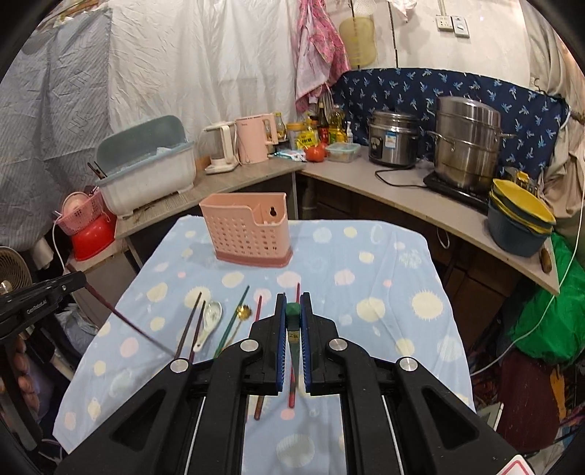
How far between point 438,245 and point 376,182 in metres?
0.328

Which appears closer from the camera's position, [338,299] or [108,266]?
[338,299]

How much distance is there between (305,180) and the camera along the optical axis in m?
1.097

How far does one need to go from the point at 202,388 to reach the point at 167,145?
3.397ft

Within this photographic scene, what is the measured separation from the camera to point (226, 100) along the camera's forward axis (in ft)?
3.147

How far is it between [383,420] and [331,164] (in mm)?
1079

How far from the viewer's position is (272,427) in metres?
0.226

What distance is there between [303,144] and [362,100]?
0.521m

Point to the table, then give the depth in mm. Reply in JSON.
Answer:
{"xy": [341, 262], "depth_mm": 483}

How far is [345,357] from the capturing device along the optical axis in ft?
0.225

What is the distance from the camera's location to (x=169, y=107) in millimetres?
784

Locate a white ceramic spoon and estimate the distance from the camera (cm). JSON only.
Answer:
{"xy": [212, 314], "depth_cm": 39.1}

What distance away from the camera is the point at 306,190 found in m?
1.124

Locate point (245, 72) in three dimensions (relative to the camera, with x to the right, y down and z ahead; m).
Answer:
(-0.260, -0.930, 0.938)

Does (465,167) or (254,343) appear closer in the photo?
(254,343)

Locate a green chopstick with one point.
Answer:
(292, 310)

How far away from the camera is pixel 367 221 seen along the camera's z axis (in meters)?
0.578

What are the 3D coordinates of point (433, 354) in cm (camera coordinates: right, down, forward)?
(21.7, 17.0, 27.3)

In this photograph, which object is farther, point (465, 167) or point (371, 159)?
point (371, 159)

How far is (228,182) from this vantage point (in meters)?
0.829
